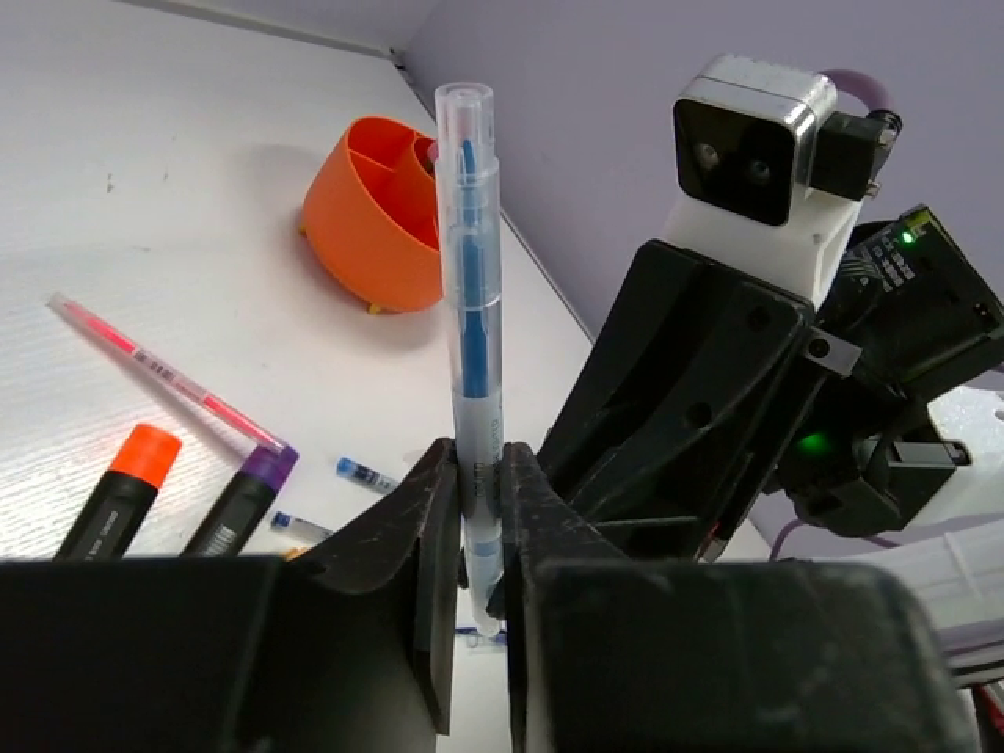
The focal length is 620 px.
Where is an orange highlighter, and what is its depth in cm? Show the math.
Location: (116, 509)
Endpoints: (97, 486), (144, 514)
Size in the image = √((144 − 97)² + (514 − 486)²) = 55 px
Physical size ≈ 2.6 cm
Distance = focal length × physical size / size in the image = 620 × 2.6 / 55 = 29.3 cm
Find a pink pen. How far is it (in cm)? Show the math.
Location: (60, 305)
Endpoints: (52, 297), (281, 451)
Size in the image = √((281 − 52)² + (451 − 297)²) = 276 px
Physical size ≈ 15.4 cm
Distance = focal length × physical size / size in the image = 620 × 15.4 / 276 = 34.6 cm
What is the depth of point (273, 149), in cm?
54.2
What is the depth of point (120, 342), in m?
0.35
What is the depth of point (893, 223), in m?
0.23
